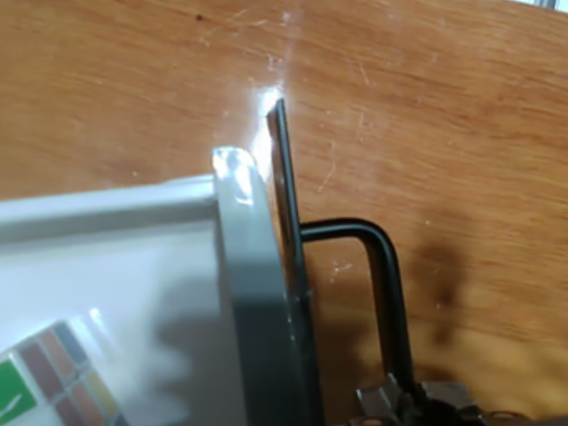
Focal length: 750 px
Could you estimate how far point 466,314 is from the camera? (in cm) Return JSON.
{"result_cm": 38}

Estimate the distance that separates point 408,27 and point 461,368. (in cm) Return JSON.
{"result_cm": 17}

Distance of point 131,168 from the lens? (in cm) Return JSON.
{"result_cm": 36}

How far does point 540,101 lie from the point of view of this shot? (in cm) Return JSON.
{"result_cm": 38}

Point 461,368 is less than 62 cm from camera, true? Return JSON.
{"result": true}

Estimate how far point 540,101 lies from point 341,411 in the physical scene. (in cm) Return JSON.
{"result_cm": 18}

